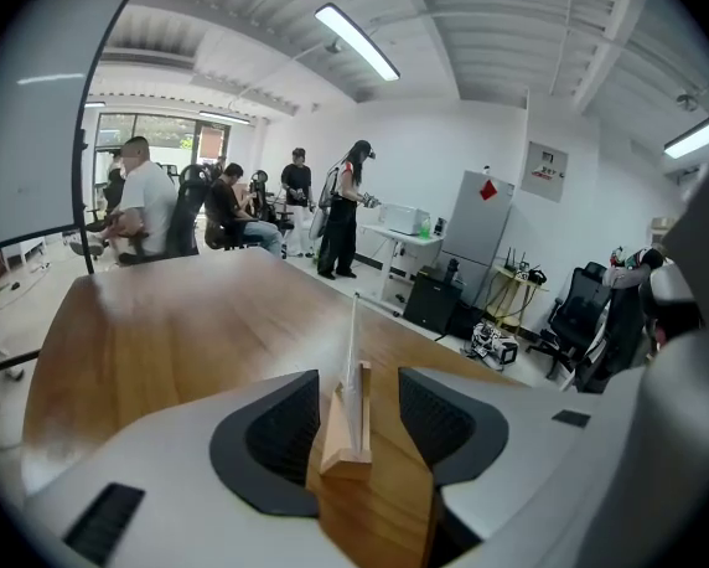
What depth does the camera see the spot at (196, 340) at in m? Answer: 0.23 m.
Which of the spot at (247, 205) and the spot at (294, 292) is at the front, depth-wise? Answer: The spot at (294, 292).
Work out which of the spot at (434, 187) and the spot at (378, 160) is closer to the camera. Answer: The spot at (434, 187).
